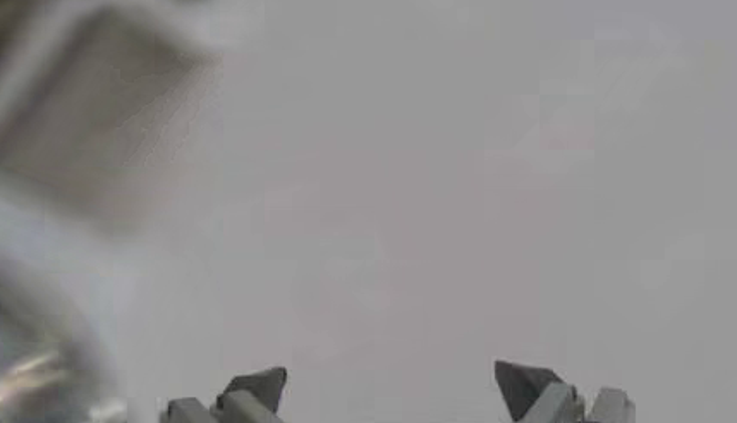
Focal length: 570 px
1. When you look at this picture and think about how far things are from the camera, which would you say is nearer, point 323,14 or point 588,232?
point 588,232
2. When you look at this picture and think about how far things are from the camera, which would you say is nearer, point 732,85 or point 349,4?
point 732,85
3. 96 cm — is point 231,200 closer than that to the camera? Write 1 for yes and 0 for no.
1
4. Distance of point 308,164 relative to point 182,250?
around 10.4 cm
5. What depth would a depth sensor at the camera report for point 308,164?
around 40.5 cm
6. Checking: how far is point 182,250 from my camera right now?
around 38.4 cm
